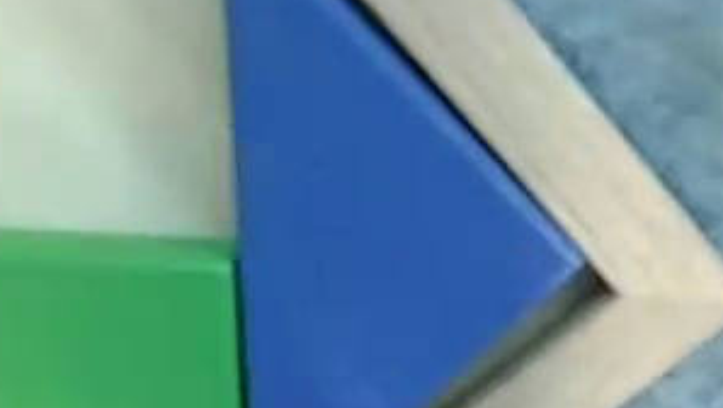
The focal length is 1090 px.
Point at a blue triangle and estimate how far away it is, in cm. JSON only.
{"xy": [374, 241], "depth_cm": 10.8}
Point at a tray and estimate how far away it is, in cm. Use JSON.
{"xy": [474, 57], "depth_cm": 10.3}
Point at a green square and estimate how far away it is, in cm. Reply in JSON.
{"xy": [69, 392], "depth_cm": 11.4}
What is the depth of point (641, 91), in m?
0.111
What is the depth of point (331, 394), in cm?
11.4
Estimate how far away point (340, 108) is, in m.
0.104
